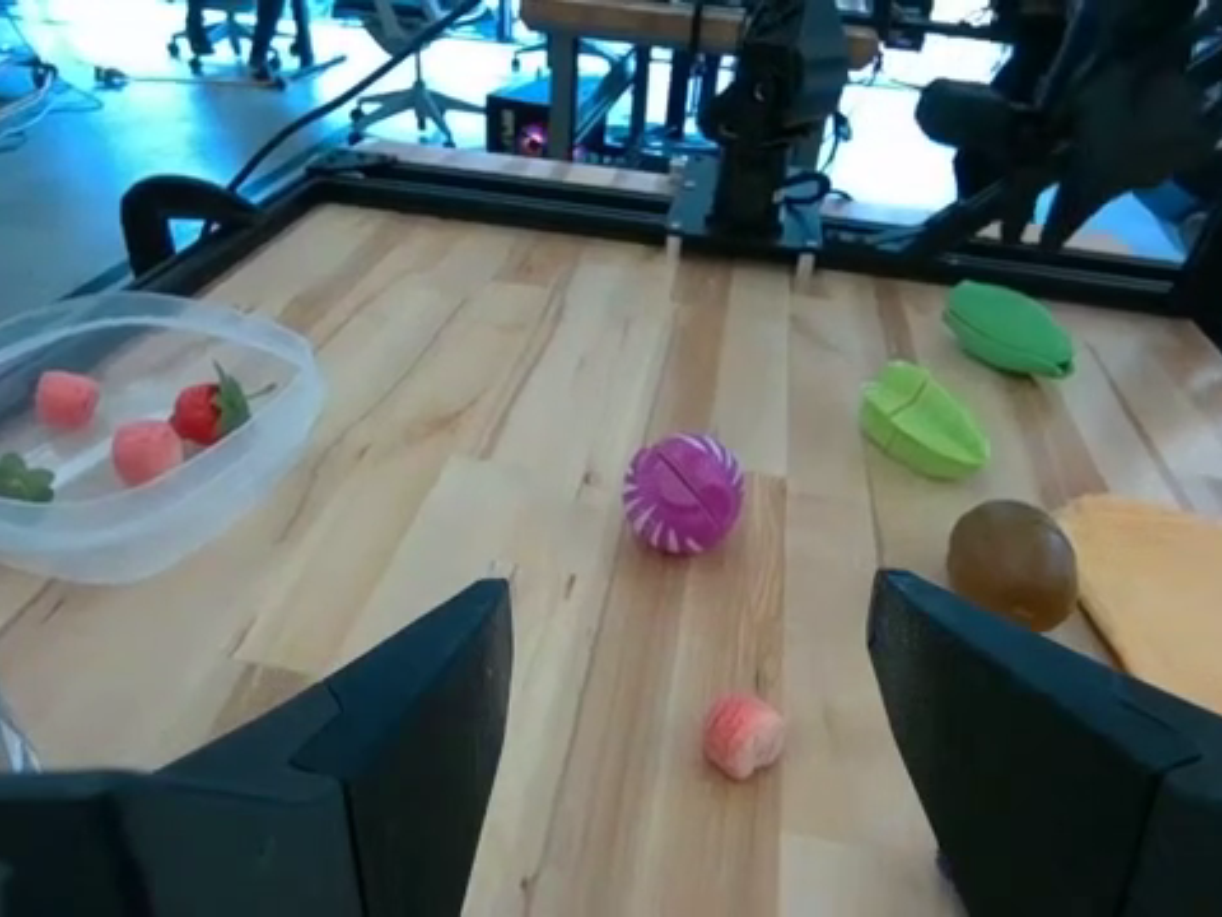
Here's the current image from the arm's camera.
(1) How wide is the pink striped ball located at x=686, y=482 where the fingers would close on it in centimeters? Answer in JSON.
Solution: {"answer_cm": 5.2}
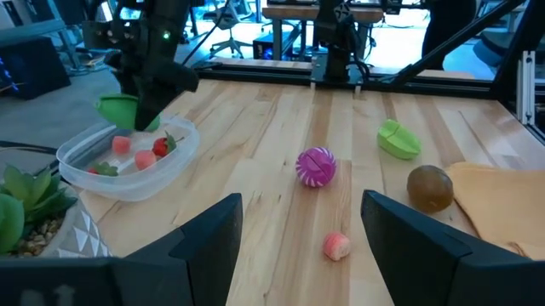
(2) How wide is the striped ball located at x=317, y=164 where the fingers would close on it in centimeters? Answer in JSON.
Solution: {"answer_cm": 5.4}
